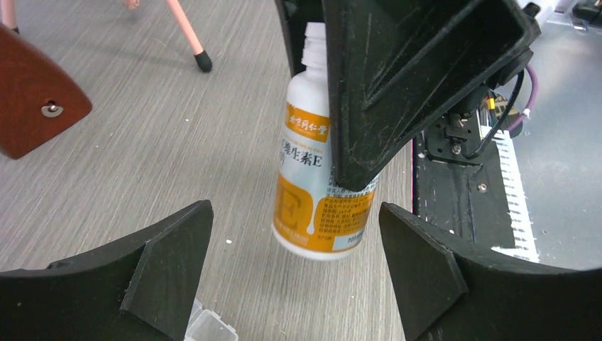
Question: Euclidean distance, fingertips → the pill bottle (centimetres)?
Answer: 1.7 cm

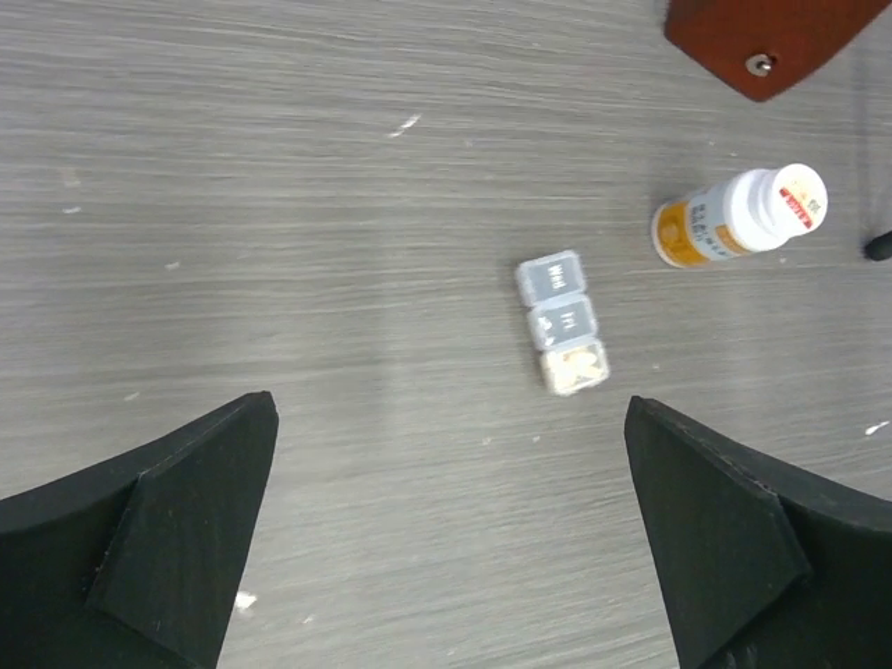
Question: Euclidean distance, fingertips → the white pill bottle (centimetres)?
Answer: 27.8 cm

